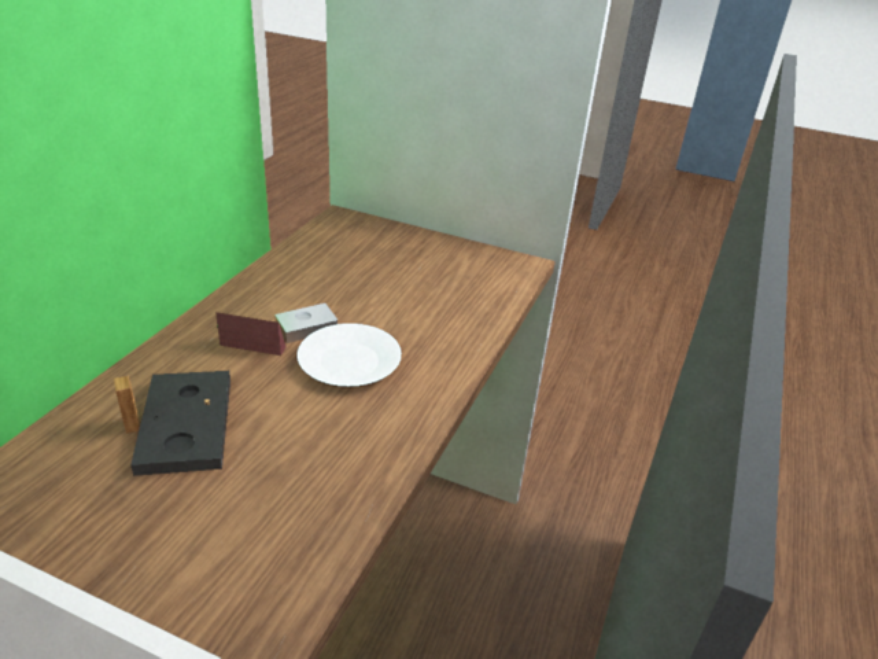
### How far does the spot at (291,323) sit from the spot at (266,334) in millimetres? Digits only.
65

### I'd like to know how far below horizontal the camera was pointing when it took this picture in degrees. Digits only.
35

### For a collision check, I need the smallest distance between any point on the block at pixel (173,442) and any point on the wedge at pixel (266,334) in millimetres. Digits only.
80

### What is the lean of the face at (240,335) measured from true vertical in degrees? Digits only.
0

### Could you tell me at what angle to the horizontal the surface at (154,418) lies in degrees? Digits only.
0

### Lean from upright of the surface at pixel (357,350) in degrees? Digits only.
89

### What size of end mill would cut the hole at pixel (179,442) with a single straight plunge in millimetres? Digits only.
41

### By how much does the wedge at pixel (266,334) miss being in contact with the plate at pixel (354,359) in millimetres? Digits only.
30

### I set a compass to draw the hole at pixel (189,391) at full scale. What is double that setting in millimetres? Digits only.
29

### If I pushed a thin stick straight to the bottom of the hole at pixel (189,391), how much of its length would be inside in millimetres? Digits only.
10

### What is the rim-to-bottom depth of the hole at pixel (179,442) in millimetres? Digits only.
7

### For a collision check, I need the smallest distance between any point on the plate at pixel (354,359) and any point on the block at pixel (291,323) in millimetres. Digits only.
8

